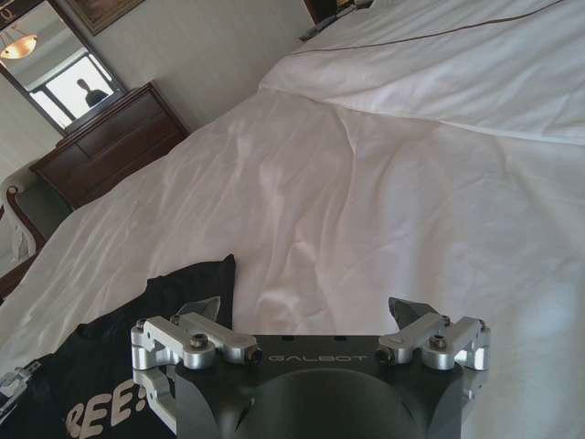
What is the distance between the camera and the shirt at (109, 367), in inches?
20.7 in
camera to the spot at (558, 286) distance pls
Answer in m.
0.293 m
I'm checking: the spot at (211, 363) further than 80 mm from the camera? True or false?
true
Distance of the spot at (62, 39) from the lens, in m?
2.847 m
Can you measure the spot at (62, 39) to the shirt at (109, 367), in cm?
326.3 cm
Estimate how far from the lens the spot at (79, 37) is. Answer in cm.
287.1 cm
